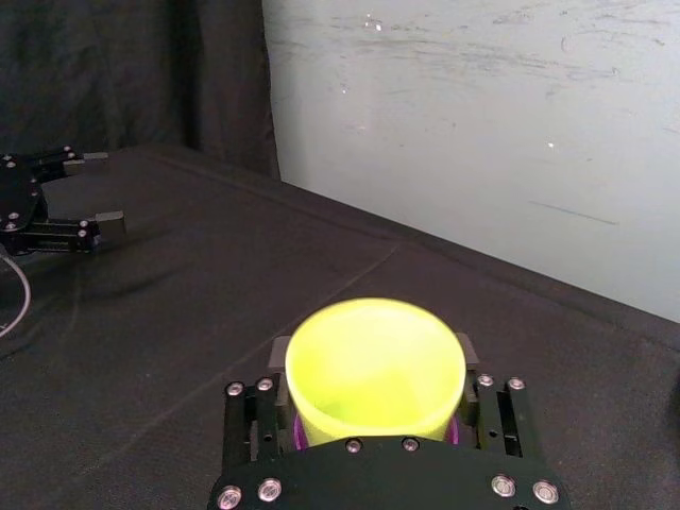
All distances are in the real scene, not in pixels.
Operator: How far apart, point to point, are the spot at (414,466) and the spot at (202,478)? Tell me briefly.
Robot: approx 16.3 cm
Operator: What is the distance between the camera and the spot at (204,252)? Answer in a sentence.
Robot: It's 43.7 cm away.
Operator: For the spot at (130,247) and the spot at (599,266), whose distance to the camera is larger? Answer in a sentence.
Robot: The spot at (599,266), it's more distant.
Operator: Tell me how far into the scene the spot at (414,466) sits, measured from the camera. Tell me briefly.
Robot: Looks like 11.6 cm.
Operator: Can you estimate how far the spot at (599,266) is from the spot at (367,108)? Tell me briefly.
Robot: ~47.4 cm
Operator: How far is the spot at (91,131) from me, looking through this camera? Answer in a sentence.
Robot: It's 70.2 cm away.
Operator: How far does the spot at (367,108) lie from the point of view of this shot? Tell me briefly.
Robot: Close to 78.1 cm.
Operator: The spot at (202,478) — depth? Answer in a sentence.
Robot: That's 23.0 cm.
